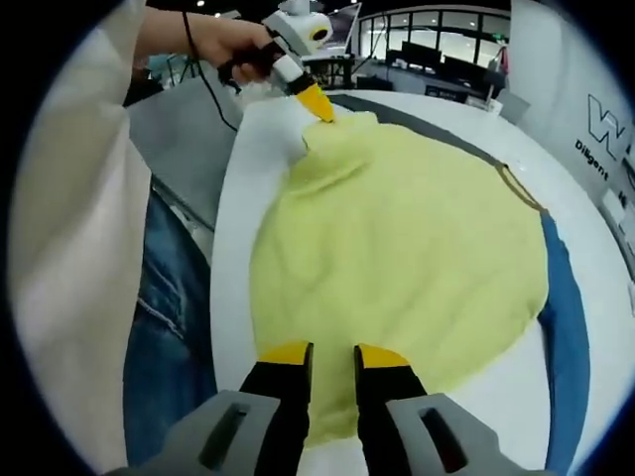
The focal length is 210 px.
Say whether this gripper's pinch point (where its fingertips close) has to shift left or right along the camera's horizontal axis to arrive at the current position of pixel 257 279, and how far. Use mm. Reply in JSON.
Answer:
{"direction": "left", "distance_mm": 67}

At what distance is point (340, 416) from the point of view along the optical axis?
0.10 metres

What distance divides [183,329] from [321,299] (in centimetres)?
11.0

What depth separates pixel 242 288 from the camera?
0.15 metres

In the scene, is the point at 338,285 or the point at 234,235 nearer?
the point at 338,285

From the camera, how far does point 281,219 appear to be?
0.630ft

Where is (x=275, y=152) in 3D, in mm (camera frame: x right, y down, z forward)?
(-79, -141, 276)

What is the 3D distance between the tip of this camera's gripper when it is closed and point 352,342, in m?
0.007

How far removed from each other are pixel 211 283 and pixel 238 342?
0.06m

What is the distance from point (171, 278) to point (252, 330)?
0.261ft

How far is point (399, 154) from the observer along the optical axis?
0.866 feet

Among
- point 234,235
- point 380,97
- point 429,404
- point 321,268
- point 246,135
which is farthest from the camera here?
point 380,97

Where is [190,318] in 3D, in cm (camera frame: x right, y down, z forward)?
(-10.8, 5.5, 13.1)

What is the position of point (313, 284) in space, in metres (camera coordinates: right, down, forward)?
(-0.012, 0.026, 0.152)

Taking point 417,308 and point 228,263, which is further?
point 228,263

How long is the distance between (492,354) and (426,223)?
0.13 meters

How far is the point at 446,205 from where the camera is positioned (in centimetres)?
20.1

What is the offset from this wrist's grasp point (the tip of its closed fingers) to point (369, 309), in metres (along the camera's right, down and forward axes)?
(0.016, -0.013, 0.011)

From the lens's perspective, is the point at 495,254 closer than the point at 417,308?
No

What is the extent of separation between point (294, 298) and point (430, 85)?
2384mm

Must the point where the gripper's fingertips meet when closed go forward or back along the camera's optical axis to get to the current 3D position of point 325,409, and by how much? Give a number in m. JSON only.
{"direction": "back", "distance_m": 0.028}

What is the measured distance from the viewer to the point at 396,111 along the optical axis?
1.324 feet

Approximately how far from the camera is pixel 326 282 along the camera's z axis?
0.501 ft

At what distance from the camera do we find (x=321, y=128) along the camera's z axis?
0.703 ft

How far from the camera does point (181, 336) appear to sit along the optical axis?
0.380 feet

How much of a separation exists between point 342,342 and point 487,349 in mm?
113

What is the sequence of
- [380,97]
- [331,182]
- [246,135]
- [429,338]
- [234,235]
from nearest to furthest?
[429,338] → [234,235] → [331,182] → [246,135] → [380,97]
